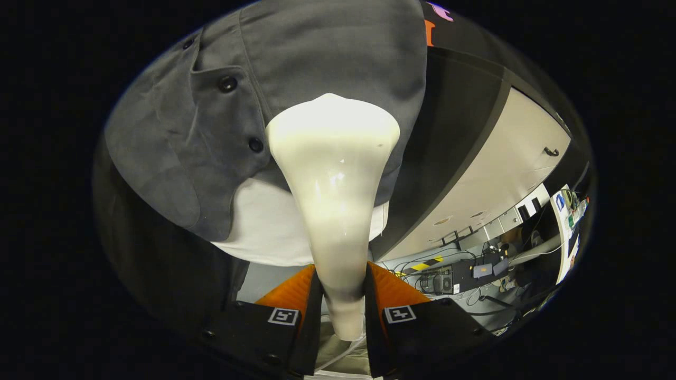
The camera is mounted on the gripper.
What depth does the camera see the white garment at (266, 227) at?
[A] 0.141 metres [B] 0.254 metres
[B] 0.254 metres
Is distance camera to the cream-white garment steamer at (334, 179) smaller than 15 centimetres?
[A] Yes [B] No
[A] Yes
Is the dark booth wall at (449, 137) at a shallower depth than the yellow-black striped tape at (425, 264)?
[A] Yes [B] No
[A] Yes
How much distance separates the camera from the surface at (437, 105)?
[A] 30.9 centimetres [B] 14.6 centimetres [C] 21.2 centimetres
[B] 14.6 centimetres
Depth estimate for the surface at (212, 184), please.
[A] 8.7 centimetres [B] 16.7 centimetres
[B] 16.7 centimetres
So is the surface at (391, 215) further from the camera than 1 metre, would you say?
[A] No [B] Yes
[A] No
